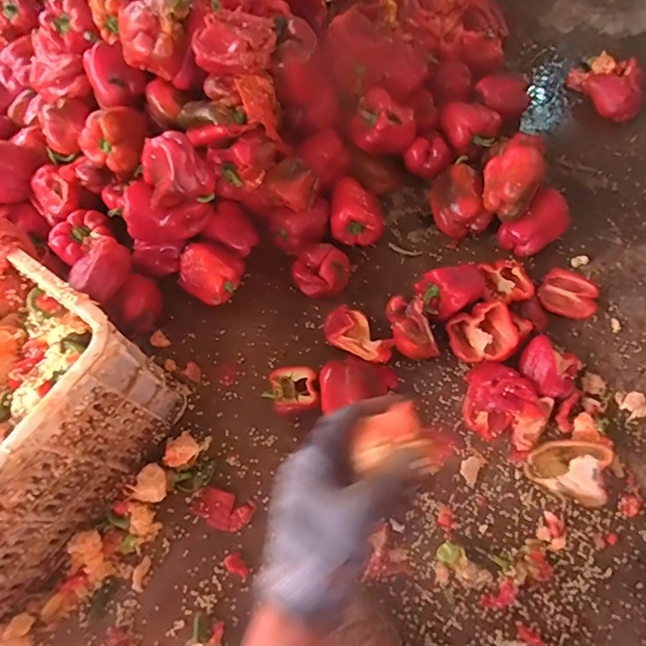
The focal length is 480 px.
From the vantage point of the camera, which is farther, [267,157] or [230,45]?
[267,157]

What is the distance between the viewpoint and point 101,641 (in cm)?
63.2

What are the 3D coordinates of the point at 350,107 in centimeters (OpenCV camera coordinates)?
(4.6, -36.0, 80.3)

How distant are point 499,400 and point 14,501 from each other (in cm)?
61.5

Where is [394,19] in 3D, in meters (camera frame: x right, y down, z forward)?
(0.128, -0.549, 0.868)

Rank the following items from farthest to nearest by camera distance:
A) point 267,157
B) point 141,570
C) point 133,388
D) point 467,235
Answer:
point 467,235
point 267,157
point 141,570
point 133,388

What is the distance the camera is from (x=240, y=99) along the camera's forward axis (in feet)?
2.24

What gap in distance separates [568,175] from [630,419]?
46.6 centimetres

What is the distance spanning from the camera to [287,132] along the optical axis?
0.80 m

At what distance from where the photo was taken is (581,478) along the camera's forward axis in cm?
65.8

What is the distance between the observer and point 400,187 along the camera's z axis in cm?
89.3

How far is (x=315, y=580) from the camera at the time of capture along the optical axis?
0.861 ft

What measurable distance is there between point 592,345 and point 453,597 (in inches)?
17.27

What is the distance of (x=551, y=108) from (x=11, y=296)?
99.2cm

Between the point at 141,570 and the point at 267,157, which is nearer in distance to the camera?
the point at 141,570

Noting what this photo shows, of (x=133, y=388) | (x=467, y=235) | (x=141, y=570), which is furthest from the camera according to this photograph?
(x=467, y=235)

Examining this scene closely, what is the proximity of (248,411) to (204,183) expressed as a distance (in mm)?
349

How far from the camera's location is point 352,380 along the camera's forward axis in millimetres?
679

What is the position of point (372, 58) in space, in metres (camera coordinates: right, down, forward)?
(0.084, -0.451, 0.818)

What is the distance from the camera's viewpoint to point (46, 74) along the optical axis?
78.1 centimetres

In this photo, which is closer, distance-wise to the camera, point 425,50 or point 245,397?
point 245,397

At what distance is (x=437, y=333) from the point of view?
0.78 metres

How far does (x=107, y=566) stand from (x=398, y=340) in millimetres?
518
